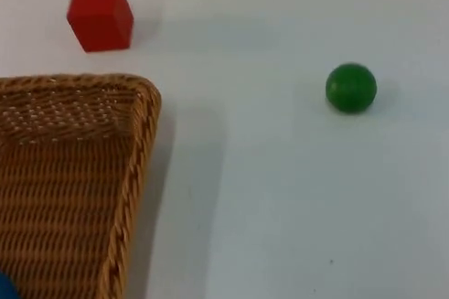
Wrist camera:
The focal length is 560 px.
How much is the width of the green ball at (350, 87) (millimetres)? Format: JSON
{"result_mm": 42}

Pick the farther one: the red cube at (100, 18) or the green ball at (350, 87). Format: JSON
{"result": "red cube"}

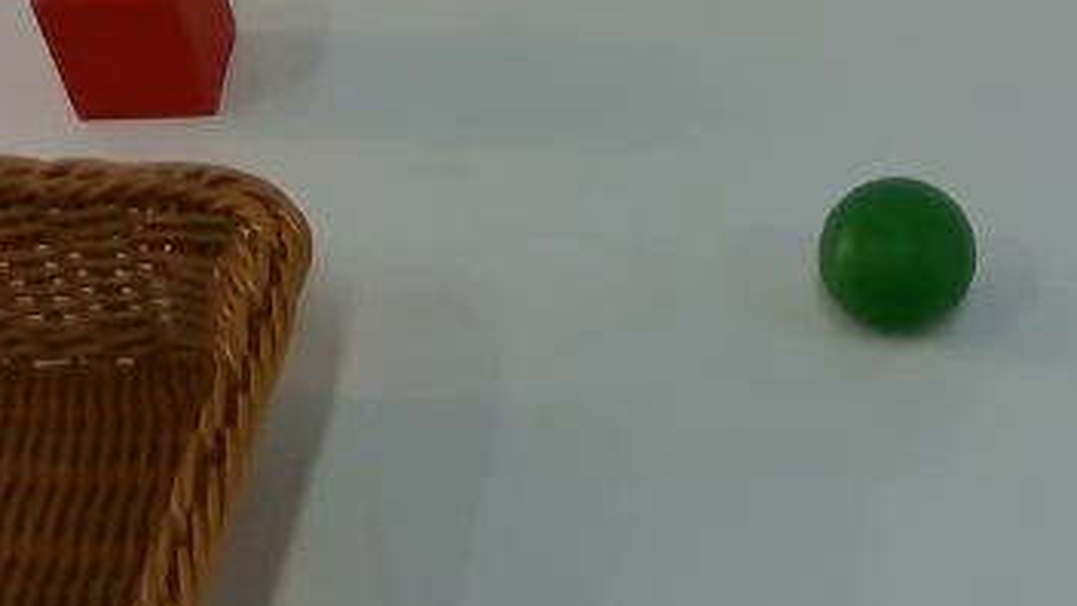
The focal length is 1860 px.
Pick the farther one: the red cube at (126, 1) or the green ball at (894, 246). Format: JSON
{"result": "red cube"}

